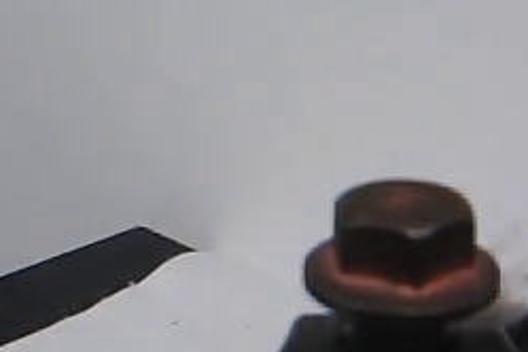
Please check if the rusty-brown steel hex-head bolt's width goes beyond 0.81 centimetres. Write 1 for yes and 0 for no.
1
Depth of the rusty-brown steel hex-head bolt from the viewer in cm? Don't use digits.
Eleven centimetres
